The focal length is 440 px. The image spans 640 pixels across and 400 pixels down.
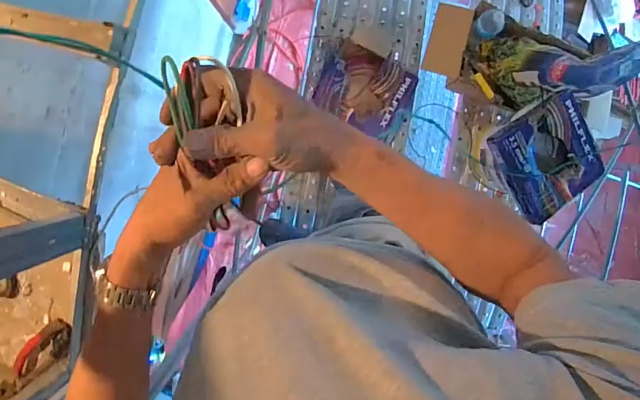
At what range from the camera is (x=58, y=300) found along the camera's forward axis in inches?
23.06

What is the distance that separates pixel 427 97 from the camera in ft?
9.18

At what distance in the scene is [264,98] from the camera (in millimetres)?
332

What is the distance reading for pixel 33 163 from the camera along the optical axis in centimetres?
143.4

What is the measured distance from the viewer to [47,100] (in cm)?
135.7

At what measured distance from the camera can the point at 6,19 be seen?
523 millimetres

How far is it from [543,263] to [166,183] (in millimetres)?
354

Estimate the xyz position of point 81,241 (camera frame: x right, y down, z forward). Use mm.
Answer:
(-323, 70, 537)

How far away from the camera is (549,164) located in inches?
42.58

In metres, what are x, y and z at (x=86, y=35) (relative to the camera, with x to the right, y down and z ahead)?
(-0.338, -0.225, 0.534)

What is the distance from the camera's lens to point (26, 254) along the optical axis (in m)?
0.39

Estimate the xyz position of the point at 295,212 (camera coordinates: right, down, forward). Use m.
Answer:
(-0.084, 0.045, 1.542)

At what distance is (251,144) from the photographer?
32.5cm
